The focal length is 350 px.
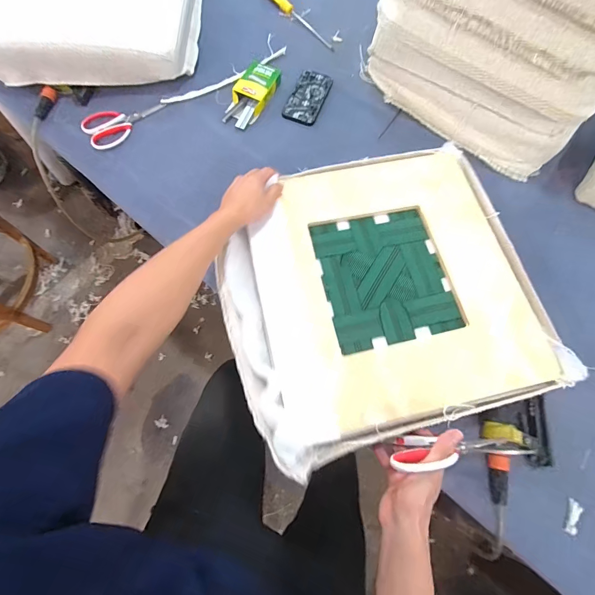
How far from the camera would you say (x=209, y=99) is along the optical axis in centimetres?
77.3

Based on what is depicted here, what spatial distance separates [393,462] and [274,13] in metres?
1.142

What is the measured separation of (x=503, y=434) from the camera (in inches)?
24.08

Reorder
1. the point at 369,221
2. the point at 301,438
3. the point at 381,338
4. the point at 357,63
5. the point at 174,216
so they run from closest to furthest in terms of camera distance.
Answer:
the point at 301,438
the point at 381,338
the point at 369,221
the point at 174,216
the point at 357,63

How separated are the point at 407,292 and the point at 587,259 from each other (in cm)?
43.6

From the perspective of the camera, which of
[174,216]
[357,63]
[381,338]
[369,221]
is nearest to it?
[381,338]

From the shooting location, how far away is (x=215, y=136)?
73.9 centimetres

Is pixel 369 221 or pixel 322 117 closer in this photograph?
pixel 369 221

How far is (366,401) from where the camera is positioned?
0.532 meters

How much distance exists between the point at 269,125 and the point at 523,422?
76.4 cm

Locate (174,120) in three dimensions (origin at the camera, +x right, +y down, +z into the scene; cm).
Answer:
(-27.2, -39.2, 72.3)

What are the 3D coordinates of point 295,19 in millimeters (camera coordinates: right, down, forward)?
(-9, -763, 910)

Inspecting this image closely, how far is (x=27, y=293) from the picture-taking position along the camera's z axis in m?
1.164

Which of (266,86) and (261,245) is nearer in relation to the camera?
(261,245)

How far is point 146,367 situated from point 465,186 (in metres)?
1.156

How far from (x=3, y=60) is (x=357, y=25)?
2.812 ft

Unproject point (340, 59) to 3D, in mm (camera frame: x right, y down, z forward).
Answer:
(108, -615, 870)

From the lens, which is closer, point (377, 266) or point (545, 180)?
point (377, 266)

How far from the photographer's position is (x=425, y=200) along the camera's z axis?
0.646 metres

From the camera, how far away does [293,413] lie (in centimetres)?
50.4

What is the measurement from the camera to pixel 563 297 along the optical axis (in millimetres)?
724

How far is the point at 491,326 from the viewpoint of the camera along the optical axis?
0.576 metres

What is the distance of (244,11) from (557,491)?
1.299m
